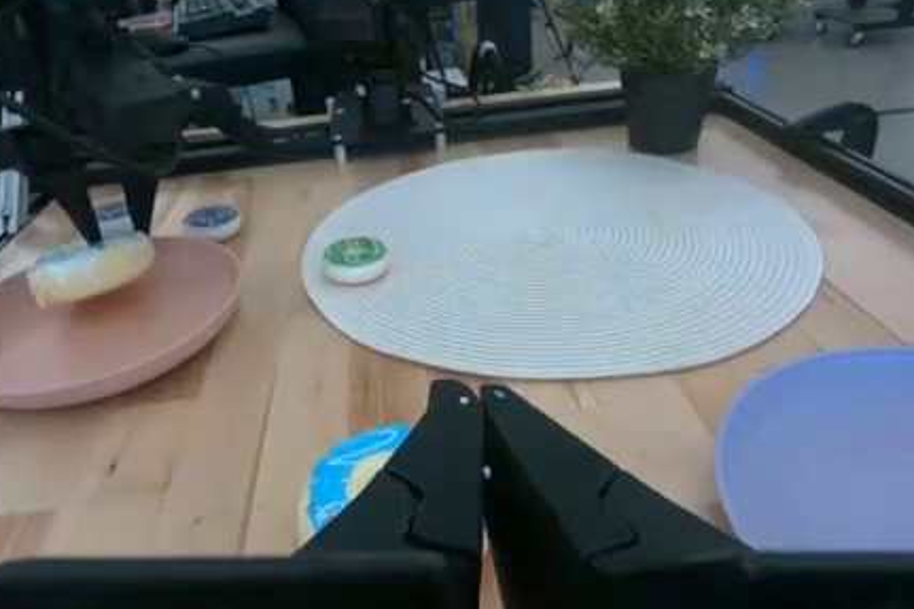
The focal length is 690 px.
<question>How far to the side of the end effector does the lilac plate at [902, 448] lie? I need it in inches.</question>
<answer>It's 8.1 in right.</answer>
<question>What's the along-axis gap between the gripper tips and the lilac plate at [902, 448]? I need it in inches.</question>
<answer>Roughly 6.3 in ahead of the tips.</answer>
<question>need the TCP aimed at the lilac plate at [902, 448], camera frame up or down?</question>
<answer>Down from the camera's view.</answer>
